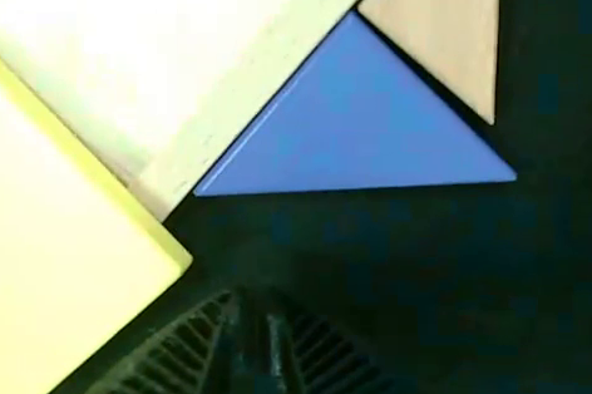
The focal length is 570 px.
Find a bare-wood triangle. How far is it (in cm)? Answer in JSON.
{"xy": [442, 9], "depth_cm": 10.3}
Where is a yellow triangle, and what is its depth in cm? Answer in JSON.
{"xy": [35, 249], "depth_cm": 12.8}
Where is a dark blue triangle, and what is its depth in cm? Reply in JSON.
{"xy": [360, 122], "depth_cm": 11.2}
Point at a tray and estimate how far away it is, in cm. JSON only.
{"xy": [274, 73], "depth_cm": 11.1}
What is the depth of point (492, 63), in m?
0.108
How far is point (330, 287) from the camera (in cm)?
13.9
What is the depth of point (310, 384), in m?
0.098
